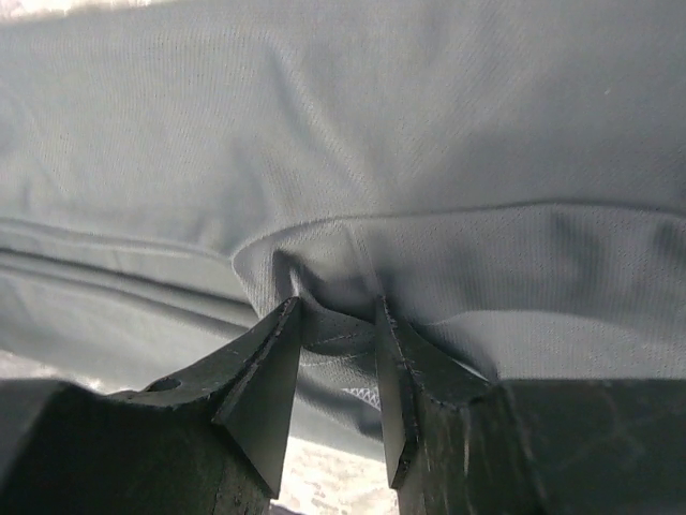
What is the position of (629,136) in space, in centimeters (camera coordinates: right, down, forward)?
(7.5, -3.2, 11.3)

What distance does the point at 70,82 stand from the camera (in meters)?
0.17

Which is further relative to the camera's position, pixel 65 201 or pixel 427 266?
pixel 65 201

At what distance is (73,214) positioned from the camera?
8.81 inches

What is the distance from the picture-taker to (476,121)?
0.12 meters

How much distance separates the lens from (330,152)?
0.14 m

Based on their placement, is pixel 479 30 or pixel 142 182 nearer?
pixel 479 30

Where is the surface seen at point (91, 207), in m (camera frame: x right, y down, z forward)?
(-0.134, -0.025, 0.215)

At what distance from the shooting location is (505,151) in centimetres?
12.3

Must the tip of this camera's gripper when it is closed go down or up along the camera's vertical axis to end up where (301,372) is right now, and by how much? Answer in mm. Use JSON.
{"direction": "down", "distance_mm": 33}

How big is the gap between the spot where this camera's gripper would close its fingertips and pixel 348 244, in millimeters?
24

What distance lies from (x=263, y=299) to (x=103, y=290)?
0.456ft

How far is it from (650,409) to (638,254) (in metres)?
0.11

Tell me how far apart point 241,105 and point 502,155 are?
3.63 inches

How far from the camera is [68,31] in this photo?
0.531 feet

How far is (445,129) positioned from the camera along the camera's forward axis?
0.413 feet

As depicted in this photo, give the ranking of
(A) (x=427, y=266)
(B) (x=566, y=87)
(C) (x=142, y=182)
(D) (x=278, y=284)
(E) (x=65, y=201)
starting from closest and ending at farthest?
(B) (x=566, y=87) < (A) (x=427, y=266) < (D) (x=278, y=284) < (C) (x=142, y=182) < (E) (x=65, y=201)

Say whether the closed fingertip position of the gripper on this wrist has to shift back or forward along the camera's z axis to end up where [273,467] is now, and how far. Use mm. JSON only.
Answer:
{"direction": "back", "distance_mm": 44}

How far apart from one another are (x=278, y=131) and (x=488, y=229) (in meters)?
0.08

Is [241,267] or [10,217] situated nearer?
[241,267]

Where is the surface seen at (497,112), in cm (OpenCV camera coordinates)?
(4.1, -4.1, 11.9)

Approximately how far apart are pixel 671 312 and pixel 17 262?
349mm

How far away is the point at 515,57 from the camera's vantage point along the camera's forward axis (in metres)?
0.11

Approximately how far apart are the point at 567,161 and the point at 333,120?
0.236 feet

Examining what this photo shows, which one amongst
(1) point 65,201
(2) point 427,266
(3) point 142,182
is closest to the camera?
(2) point 427,266

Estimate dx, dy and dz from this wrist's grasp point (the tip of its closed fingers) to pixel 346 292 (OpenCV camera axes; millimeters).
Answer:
(3, -4, 15)

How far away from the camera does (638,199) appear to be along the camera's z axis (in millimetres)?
116
